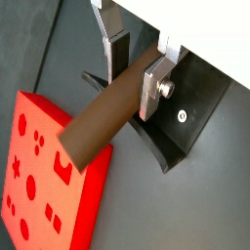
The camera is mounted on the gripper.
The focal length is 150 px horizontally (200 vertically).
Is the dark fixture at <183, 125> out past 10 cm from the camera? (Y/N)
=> Y.
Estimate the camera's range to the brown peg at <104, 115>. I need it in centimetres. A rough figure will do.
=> 12
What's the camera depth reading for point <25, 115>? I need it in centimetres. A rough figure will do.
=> 30
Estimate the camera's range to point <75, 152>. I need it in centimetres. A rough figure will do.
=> 11
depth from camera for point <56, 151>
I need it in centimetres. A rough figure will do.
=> 24
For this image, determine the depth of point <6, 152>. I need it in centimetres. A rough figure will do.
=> 41
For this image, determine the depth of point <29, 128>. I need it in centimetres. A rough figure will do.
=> 29
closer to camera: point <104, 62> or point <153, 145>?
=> point <153, 145>
